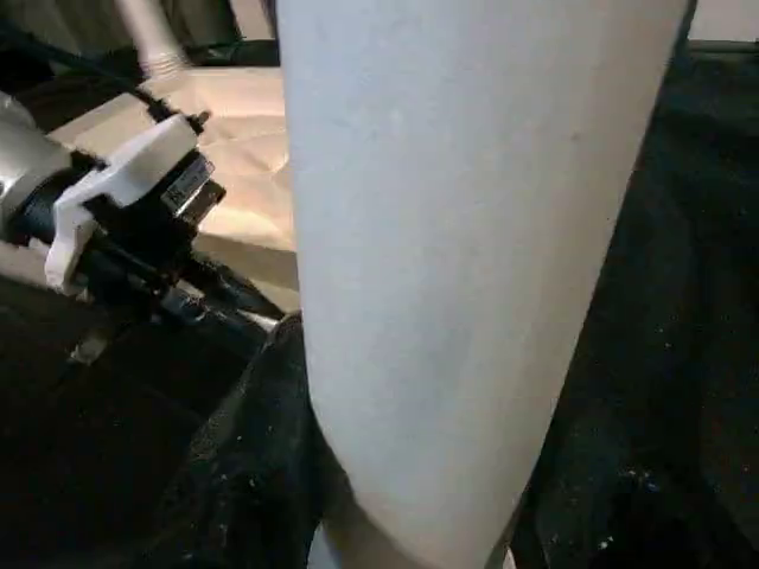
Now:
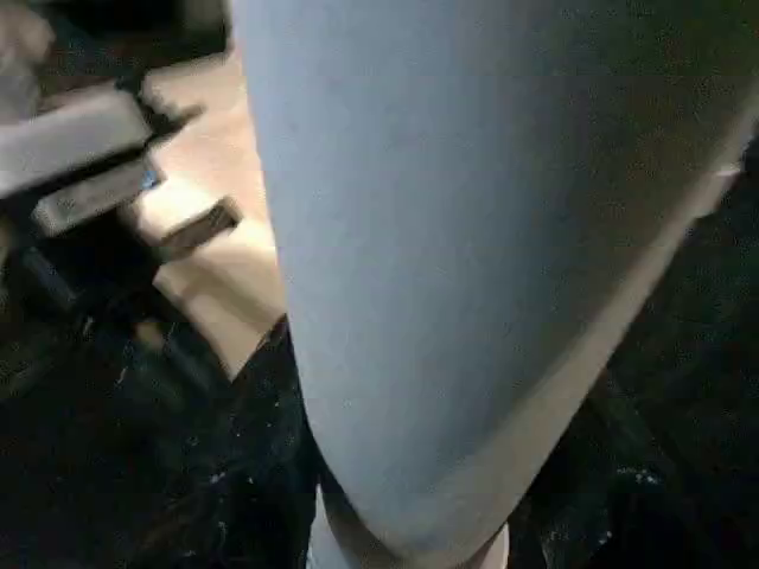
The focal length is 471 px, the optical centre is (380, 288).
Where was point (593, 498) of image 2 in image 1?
on the gripper
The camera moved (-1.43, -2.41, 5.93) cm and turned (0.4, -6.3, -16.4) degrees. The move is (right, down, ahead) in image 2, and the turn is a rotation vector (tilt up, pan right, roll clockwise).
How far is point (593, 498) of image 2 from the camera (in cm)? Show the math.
In image 1: it moves with the camera, so can't triangulate
Estimated depth ≈ 6.7 cm
